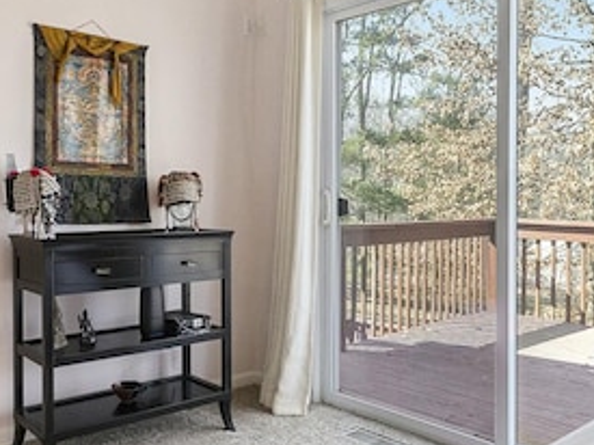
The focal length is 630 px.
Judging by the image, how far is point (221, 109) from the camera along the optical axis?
3.43 metres

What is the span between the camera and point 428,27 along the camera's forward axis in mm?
3041

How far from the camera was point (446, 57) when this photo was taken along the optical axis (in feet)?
9.77

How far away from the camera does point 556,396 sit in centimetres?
280

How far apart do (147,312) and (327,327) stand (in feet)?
3.43

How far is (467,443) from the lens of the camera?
286 cm

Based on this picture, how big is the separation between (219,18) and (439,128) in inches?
52.0

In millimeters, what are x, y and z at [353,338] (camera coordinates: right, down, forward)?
(260, 590, 3367)

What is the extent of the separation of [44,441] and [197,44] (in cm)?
209

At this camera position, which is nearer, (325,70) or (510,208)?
(510,208)

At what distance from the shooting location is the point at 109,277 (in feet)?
8.21

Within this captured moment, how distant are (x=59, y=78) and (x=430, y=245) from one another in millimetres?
1854

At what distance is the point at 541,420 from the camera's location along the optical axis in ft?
9.21

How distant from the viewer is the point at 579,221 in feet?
8.81

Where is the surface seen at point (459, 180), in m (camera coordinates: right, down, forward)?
(0.68, -0.19, 2.92)

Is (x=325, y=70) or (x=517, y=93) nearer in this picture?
(x=517, y=93)

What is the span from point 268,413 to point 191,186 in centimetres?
120

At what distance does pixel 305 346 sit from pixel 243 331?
52cm

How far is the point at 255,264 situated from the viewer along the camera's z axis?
3625 millimetres

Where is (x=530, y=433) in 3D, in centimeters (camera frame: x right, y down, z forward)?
(92, 85, 282)
